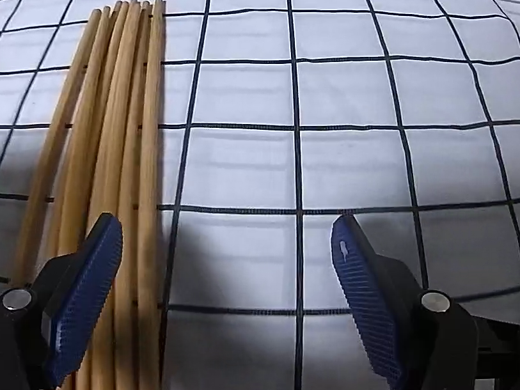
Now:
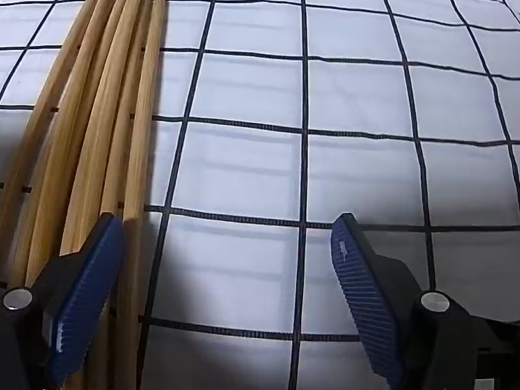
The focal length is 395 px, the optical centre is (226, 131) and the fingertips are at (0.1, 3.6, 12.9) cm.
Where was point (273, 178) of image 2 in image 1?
[271, 172]
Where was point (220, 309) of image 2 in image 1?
[230, 291]
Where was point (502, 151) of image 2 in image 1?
[484, 132]
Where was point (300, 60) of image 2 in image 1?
[289, 63]
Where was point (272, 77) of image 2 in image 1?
[264, 81]
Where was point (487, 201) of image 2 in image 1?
[471, 179]
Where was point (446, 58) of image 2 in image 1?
[427, 49]
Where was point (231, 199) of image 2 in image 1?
[234, 194]
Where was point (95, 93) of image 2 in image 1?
[105, 107]
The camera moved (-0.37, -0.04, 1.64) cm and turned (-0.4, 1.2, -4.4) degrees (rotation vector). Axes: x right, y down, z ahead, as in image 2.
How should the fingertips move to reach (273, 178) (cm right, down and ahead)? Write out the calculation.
Same point in image 1: (271, 172)
Lens distortion: small
With the camera's turn undone = (271, 172) rotated by (0.4, -1.2, 4.4) degrees = (259, 172)
Disparity in x = 259 − 273 = -14 px
Pixels from centre = 259 − 226 = 33 px
Depth = (focal length × move right − pixels from centre × move ahead) / disparity = (395 × (-0.37) − 33 × 1.64) / (-14) = (-146.15 − 54.12) / (-14) = -200.27 / (-14) = 14.3 cm
Right of the camera = (x − centre x) × depth / focal length = (273 − 226) × 14.3 / 395 = 1.7 cm
Down from the camera = (y − centre y) × depth / focal length = (178 − 131) × 14.3 / 395 = 1.7 cm
Offset = (right, down, depth) − fingertips = (1.7, 1.7, 14.3) − (0.1, 3.6, 12.9) = (1.6, -1.9, 1.4) cm
Between the fingers? no
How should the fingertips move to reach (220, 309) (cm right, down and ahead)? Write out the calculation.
Same point in image 1: (230, 291)
Lens distortion: noticeable, but triangulation still works here
With the camera's turn undone = (230, 291) rotated by (0.4, -1.2, 4.4) degrees = (210, 287)
Disparity in y = 287 − 309 = -22 px
Pixels from centre = 287 − 131 = 156 px
Depth = (focal length × move down − pixels from centre × move ahead) / disparity = (395 × (-0.04) − 156 × 1.64) / (-22) = (-15.8 − 255.84) / (-22) = -271.64 / (-22) = 12.3 cm
Right of the camera ≈ -0.2 cm
Down from the camera ≈ 6.0 cm
Offset = (right, down, depth) − fingertips = (-0.2, 6.0, 12.3) − (0.1, 3.6, 12.9) = (-0.3, 2.4, -0.6) cm
Between the fingers? no
